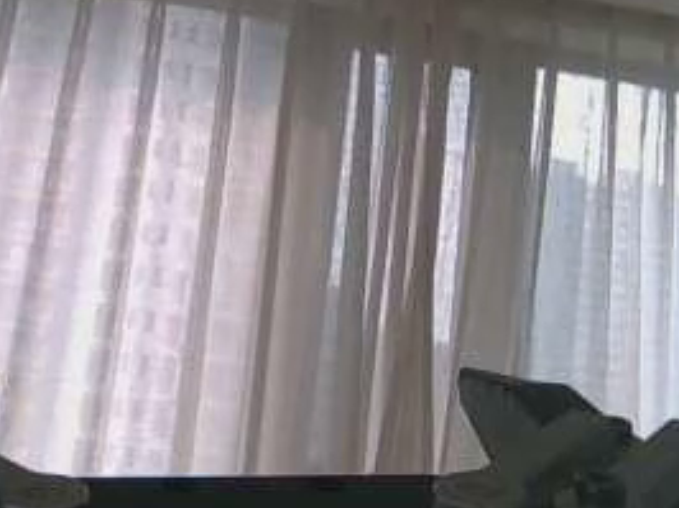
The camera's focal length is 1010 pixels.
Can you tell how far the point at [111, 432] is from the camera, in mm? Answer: 2402
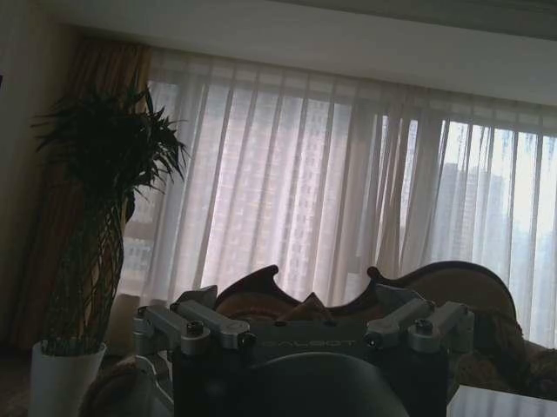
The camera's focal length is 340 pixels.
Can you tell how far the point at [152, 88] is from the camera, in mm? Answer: 2565
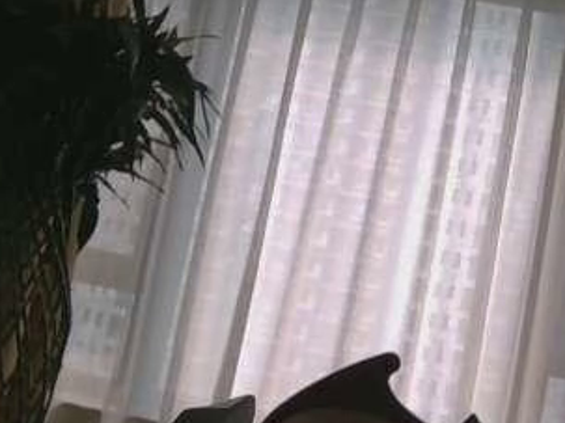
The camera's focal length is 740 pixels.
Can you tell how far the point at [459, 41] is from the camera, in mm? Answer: 2523
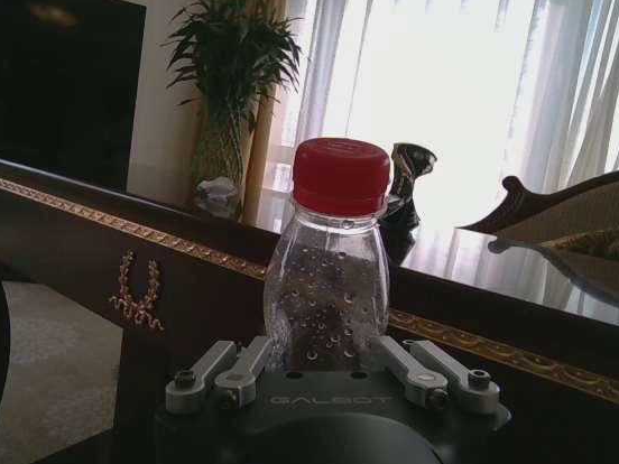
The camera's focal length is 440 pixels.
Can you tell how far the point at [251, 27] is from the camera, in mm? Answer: 2147
